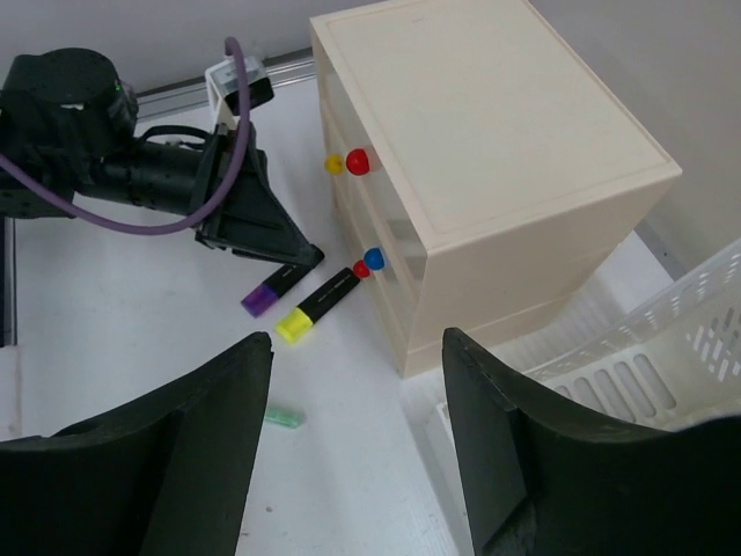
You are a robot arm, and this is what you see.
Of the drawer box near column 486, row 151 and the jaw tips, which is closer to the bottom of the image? the jaw tips
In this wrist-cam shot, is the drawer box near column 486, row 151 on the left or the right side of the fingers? right
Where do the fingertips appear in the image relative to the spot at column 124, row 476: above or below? above
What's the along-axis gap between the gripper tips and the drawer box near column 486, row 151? 161 millimetres
